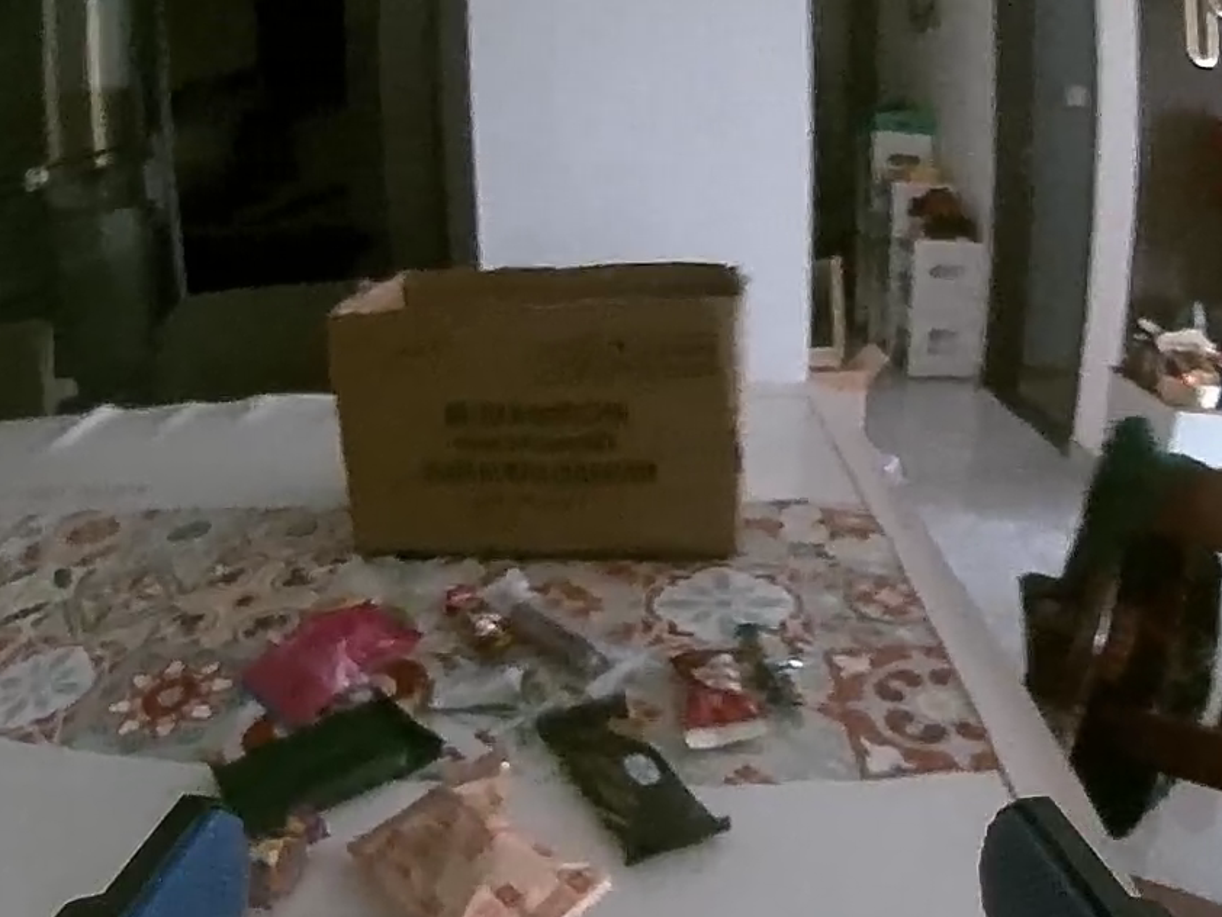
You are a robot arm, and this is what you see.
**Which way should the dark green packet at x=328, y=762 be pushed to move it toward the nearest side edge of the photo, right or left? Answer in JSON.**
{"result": "left"}

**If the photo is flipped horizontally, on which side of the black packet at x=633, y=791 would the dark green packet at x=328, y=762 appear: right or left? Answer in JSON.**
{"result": "right"}

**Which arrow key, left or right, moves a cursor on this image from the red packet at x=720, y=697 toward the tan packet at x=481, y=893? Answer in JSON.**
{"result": "left"}

